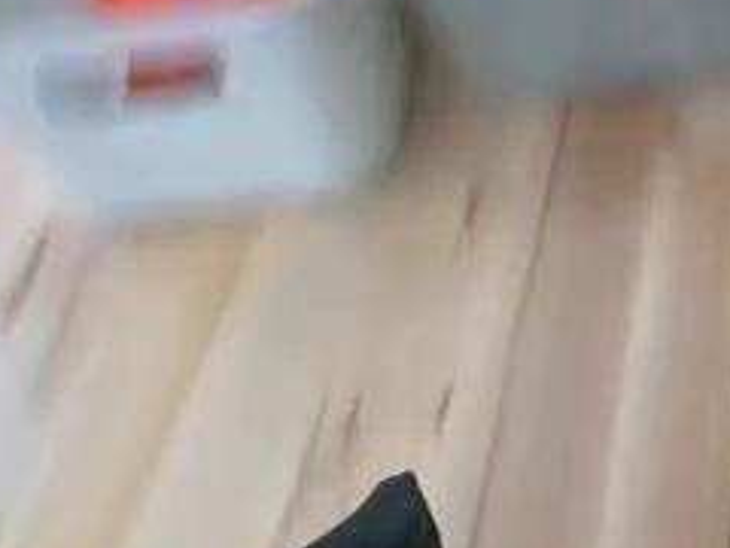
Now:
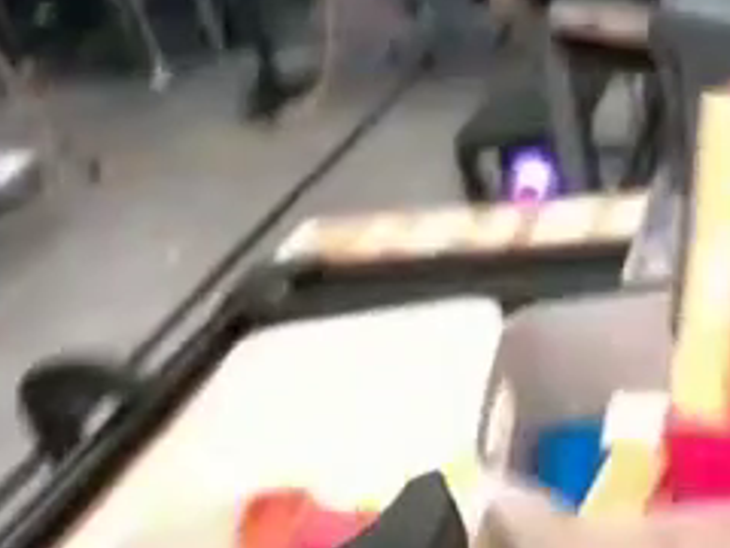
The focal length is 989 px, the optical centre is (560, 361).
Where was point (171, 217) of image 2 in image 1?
out of view
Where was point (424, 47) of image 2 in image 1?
out of view
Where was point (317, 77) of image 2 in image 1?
out of view
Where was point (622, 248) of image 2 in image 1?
out of view
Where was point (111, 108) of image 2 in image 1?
out of view
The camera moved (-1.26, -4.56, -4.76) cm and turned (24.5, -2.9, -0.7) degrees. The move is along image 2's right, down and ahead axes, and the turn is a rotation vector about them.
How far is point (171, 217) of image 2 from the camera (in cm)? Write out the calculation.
In image 1: out of view, so can't triangulate
Estimated depth ≈ 401.3 cm
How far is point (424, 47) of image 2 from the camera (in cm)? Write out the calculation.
In image 1: out of view, so can't triangulate
Estimated depth ≈ 518.3 cm
